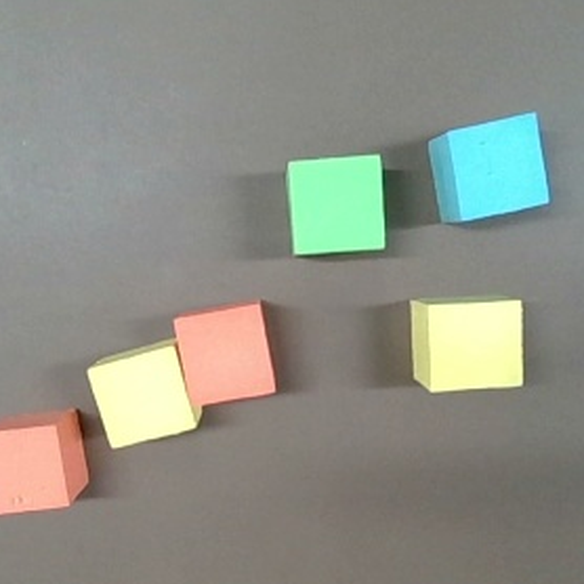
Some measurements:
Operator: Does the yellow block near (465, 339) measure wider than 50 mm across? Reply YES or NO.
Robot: YES
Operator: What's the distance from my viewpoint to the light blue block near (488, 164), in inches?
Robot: 21 in
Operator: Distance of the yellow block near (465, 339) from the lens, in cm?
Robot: 55 cm
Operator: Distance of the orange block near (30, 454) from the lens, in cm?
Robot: 56 cm
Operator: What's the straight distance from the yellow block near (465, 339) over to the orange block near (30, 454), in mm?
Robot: 308 mm
